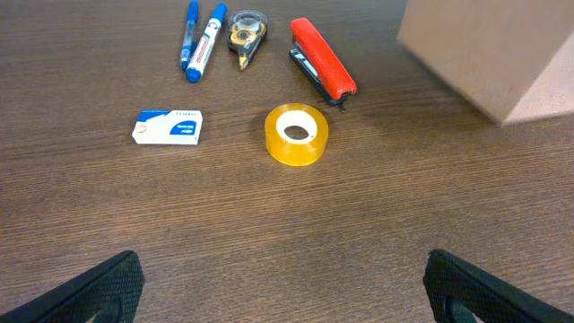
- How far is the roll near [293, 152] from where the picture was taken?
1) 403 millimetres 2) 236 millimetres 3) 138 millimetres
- 2
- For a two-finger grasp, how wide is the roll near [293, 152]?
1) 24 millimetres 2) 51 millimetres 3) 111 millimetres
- 2
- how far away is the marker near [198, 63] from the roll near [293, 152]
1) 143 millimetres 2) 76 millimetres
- 1
